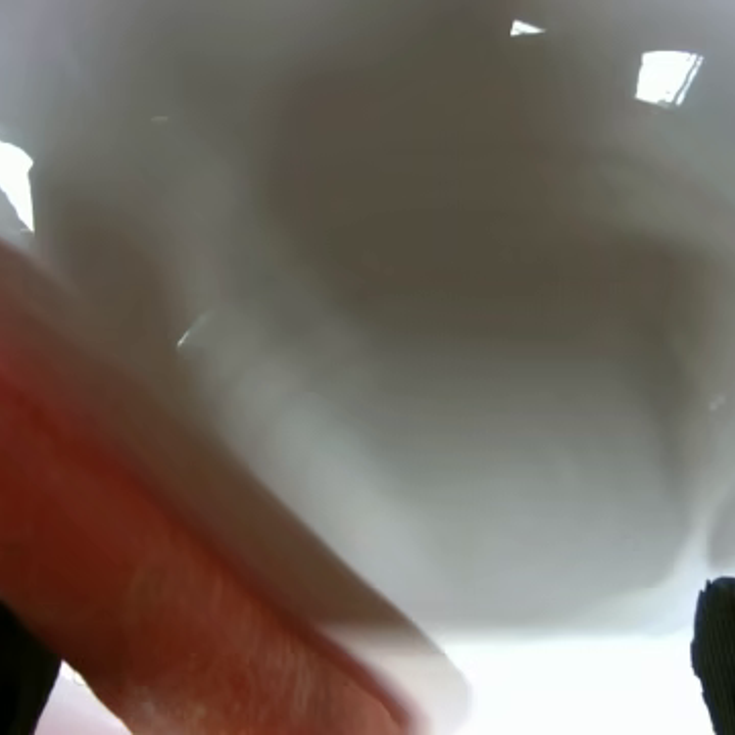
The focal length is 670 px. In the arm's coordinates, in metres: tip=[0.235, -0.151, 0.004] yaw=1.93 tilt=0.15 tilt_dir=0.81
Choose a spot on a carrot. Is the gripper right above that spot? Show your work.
Carrot: at (190, 656)
Going straight down, the gripper lands at: (372, 558)
Offset right in the picture: about -0.024 m
Offset up in the picture: about 0.002 m
Picture right, in the arm's axes = (cos(yaw), sin(yaw)) = (cos(1.93), sin(1.93)) = (-0.352, 0.936)
Picture up, in the arm's axes = (-sin(yaw), cos(yaw)) = (-0.936, -0.352)
Move = offset right * picture right + offset up * picture up = -0.024 * (-0.352, 0.936) + 0.002 * (-0.936, -0.352) = (0.007, -0.023) m
New position = tip + move = (0.235, -0.151) + (0.007, -0.023) = (0.242, -0.174) m
Distance to move = sqrt(0.007^2 + (-0.023)^2) = 0.024 m
Lined up (within 0.02 m)? 0.024 >= 0.02, so no
